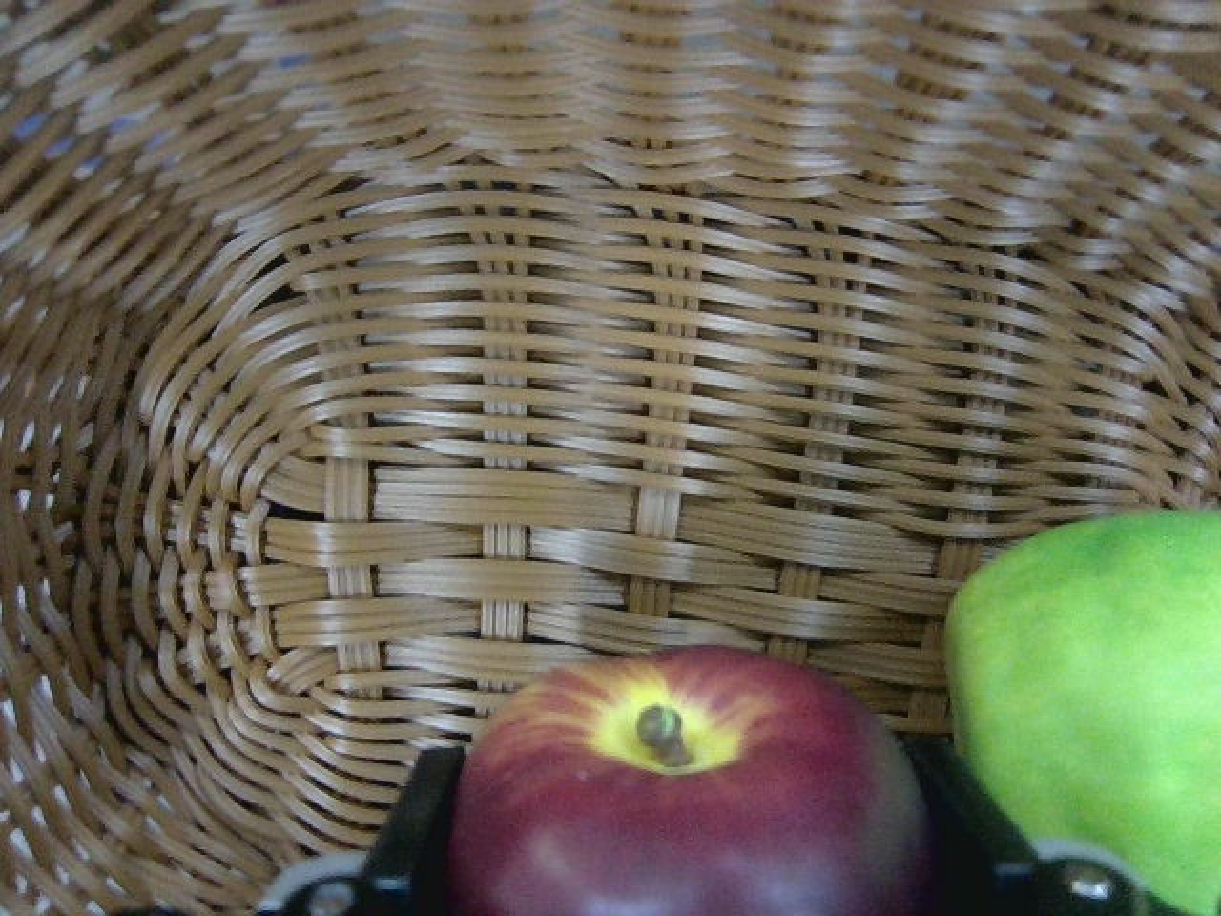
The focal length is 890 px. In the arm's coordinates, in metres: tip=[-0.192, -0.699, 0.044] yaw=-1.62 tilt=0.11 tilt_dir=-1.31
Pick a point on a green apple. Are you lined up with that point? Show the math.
Green apple: pixel (1082, 640)
Spot straight below the gripper: (679, 777)
Error right in the picture ≈ 0.068 m
Error up in the picture ≈ 0.025 m
Picture right, in the arm's axes = (cos(yaw), sin(yaw)) = (cos(-1.62), sin(-1.62)) = (-0.049, -0.999)
Picture up, in the arm's axes = (-sin(yaw), cos(yaw)) = (0.999, -0.049)
Move = error right * picture right + error up * picture up = 0.068 * (-0.049, -0.999) + 0.025 * (0.999, -0.049) = (0.022, -0.069) m
Goal = tip + move = (-0.192, -0.699) + (0.022, -0.069) = (-0.170, -0.768) m
Length of the move = sqrt(0.022^2 + (-0.069)^2) = 0.072 m
Lined up (within 0.02 m)? 0.072 >= 0.02, so no
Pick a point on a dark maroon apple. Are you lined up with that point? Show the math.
Dark maroon apple: pixel (701, 781)
Spot straight below the gripper: (679, 777)
Error right in the picture ≈ -0.002 m
Error up in the picture ≈ 0.013 m
Picture right, in the arm's axes = (cos(yaw), sin(yaw)) = (cos(-1.62), sin(-1.62)) = (-0.049, -0.999)
Picture up, in the arm's axes = (-sin(yaw), cos(yaw)) = (0.999, -0.049)
Move = error right * picture right + error up * picture up = -0.002 * (-0.049, -0.999) + 0.013 * (0.999, -0.049) = (0.013, 0.001) m
Goal = tip + move = (-0.192, -0.699) + (0.013, 0.001) = (-0.179, -0.698) m
Length of the move = sqrt(0.013^2 + 0.001^2) = 0.013 m
Lined up (within 0.02 m)? 0.013 < 0.02, so yes
